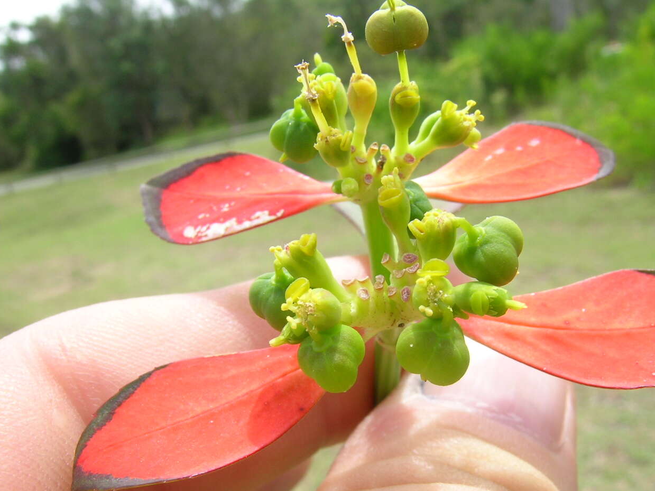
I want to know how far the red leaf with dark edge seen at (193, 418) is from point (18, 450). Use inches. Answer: approximately 0.9 inches
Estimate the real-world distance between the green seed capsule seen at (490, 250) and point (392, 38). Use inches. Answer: approximately 0.9 inches
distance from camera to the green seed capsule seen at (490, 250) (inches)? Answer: approximately 3.0 inches
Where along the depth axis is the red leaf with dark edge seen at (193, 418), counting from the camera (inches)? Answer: approximately 3.1 inches
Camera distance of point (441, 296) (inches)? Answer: approximately 2.9 inches
